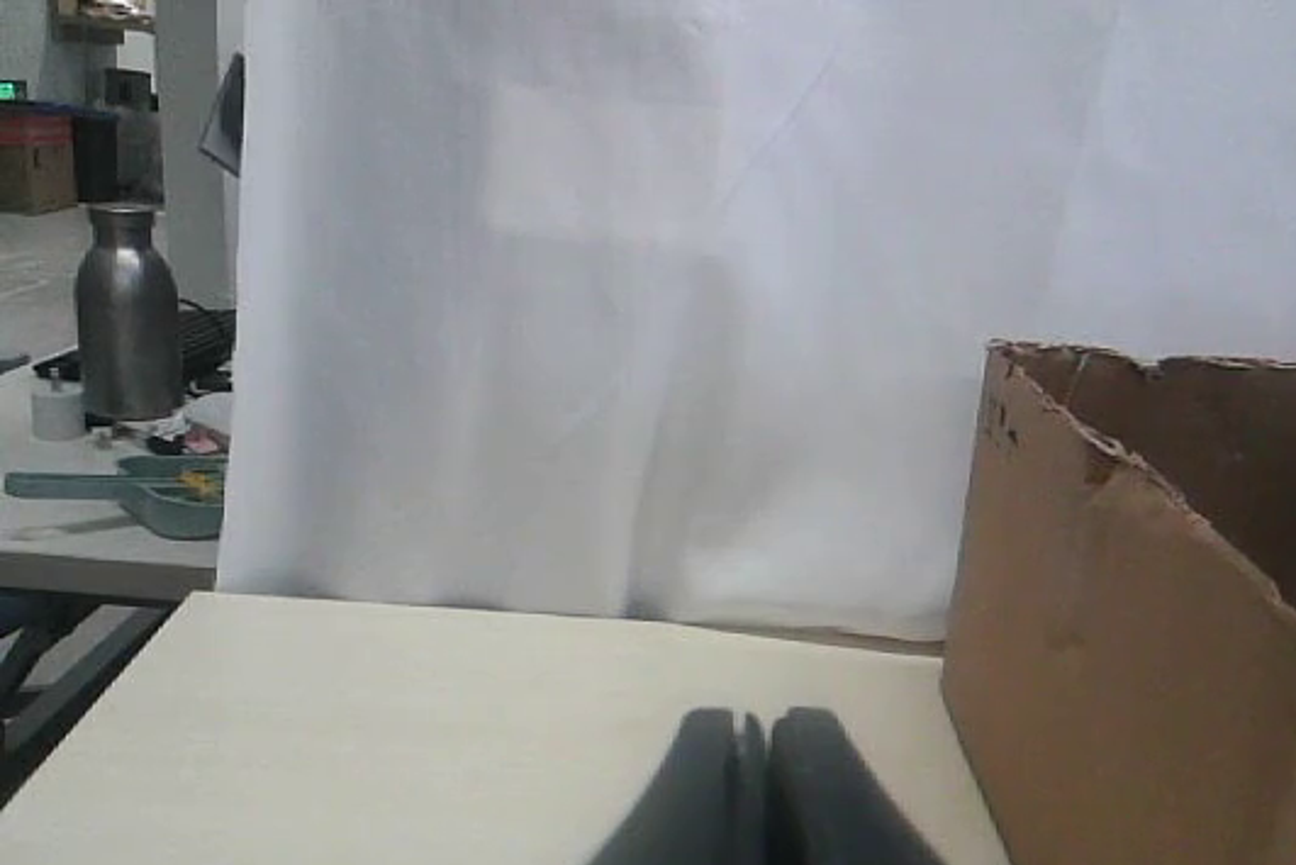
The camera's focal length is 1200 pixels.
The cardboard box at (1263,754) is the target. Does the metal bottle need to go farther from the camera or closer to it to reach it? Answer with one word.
closer
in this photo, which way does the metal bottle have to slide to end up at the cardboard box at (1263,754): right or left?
right
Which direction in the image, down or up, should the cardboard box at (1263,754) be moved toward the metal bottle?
up
